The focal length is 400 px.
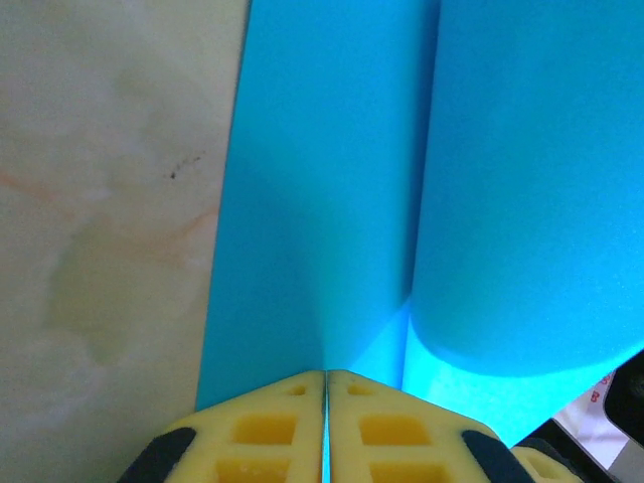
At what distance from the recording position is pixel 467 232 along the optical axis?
91mm

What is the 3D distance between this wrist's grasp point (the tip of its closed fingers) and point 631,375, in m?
0.142

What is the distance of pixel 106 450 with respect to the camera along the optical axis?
61 millimetres

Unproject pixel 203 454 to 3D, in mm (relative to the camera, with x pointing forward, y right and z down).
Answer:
(58, -17, 31)

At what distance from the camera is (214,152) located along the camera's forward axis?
60 millimetres

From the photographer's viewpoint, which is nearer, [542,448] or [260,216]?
[260,216]

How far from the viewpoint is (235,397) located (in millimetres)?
76

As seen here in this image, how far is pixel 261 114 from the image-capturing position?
6.3 centimetres

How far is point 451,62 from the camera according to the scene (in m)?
0.082

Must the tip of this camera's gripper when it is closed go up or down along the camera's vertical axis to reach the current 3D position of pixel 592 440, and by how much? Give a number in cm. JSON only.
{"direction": "down", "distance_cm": 26.9}

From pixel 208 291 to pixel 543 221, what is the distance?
0.070 meters

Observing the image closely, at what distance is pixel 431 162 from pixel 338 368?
0.054 metres

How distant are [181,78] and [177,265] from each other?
0.027 meters

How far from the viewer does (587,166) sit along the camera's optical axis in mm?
76

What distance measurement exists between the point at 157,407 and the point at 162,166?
0.040 meters

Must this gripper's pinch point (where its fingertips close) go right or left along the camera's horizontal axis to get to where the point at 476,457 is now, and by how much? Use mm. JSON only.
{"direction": "right", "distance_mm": 21}

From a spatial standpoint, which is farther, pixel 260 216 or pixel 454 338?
pixel 454 338

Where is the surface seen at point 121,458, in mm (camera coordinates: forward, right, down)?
(63, -32, 35)

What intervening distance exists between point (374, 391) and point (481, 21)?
0.075 metres

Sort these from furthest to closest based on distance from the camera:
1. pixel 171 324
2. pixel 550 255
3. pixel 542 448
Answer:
pixel 542 448 → pixel 550 255 → pixel 171 324

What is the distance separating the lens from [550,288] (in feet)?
0.290

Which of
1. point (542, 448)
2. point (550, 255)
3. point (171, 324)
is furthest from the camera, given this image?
point (542, 448)

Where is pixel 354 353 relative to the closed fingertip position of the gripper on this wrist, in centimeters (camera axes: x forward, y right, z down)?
(0.3, 0.7, -0.2)

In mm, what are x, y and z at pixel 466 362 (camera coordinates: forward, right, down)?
(103, 38, 32)

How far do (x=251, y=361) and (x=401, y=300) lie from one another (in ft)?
0.152

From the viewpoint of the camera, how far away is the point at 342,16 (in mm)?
68
